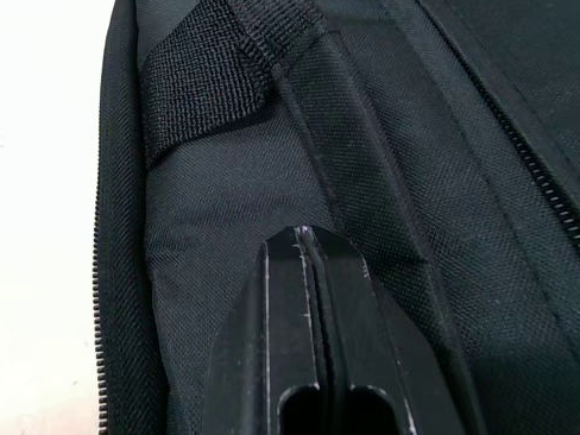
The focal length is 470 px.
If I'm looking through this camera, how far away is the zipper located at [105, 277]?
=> Close to 0.106 m.
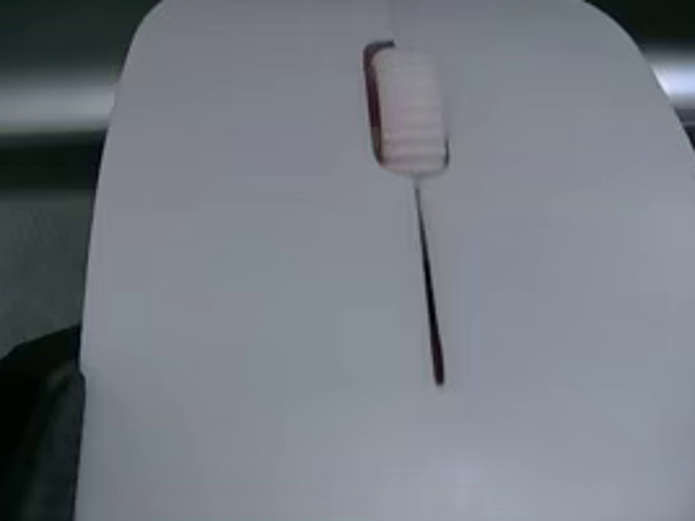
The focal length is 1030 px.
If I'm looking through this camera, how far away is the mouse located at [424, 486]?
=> Close to 0.075 m.
